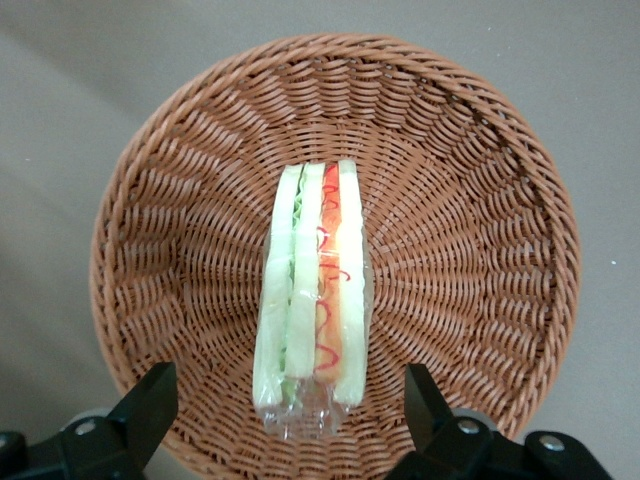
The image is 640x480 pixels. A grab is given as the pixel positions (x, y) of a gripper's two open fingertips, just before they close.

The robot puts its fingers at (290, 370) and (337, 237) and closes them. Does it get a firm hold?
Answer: No

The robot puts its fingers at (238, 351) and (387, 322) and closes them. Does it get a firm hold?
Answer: Yes

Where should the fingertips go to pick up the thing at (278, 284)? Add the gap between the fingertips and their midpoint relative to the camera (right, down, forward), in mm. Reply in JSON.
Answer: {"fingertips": [[242, 306], [389, 317]], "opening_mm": 72, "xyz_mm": [-3, 33, 190]}

